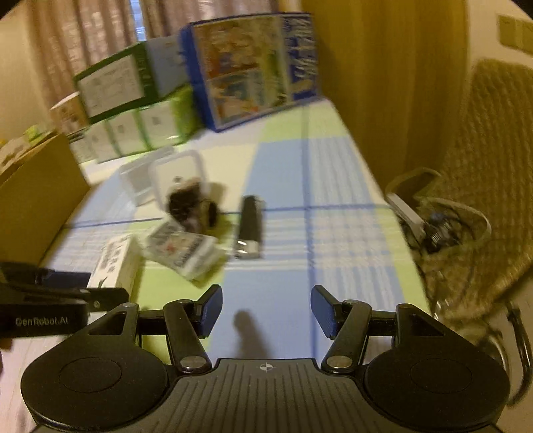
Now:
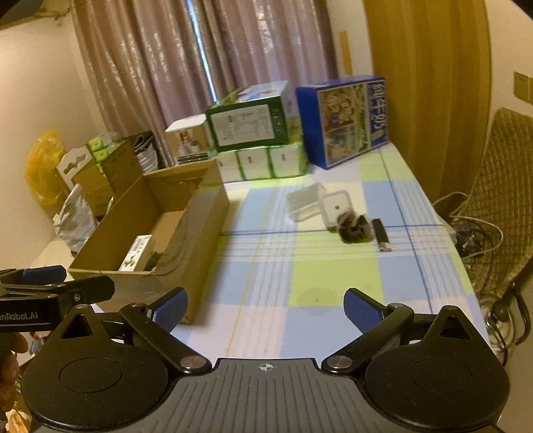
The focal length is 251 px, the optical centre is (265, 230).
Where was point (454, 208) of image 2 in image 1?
[421, 187]
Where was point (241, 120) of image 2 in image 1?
[106, 81]
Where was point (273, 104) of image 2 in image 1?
[138, 52]
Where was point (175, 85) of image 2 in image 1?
hidden
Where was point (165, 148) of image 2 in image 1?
hidden
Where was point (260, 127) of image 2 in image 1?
[126, 85]
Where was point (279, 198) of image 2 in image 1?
hidden
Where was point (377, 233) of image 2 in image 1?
[244, 223]
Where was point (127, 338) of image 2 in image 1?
on the gripper
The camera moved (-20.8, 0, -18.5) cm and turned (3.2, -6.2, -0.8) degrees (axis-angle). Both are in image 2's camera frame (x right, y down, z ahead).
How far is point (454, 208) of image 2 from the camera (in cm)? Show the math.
Match in image 1: (421, 187)
Lens distortion: too large to triangulate
Depth by eye ≈ 86.3 cm
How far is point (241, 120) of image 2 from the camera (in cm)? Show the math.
Match in image 1: (106, 81)
Lens distortion: too large to triangulate
Depth by eye ≈ 58.6 cm
